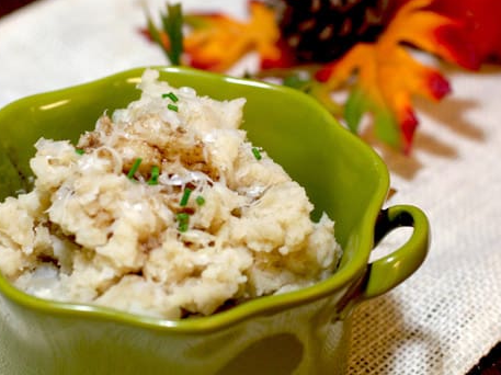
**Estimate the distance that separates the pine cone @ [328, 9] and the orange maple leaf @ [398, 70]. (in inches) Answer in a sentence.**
The actual distance between the pine cone @ [328, 9] and the orange maple leaf @ [398, 70] is close to 1.6 inches.

